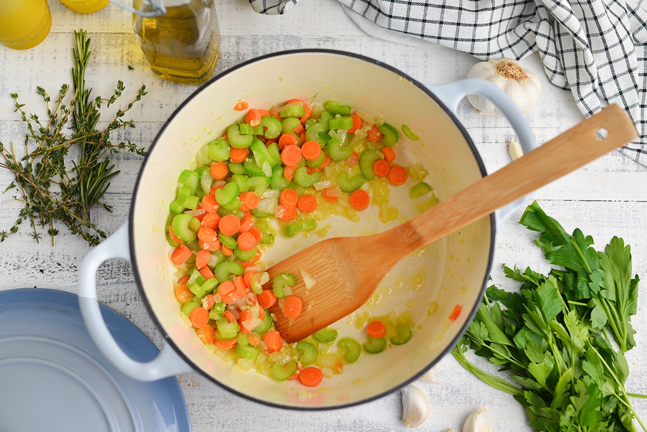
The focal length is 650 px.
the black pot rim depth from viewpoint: 0.478 m
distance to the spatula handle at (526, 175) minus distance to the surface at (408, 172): -0.154 m
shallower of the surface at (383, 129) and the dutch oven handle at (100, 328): the dutch oven handle at (100, 328)
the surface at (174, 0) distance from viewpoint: 0.488 m
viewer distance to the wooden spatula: 0.448 m
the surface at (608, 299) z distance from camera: 0.548 m
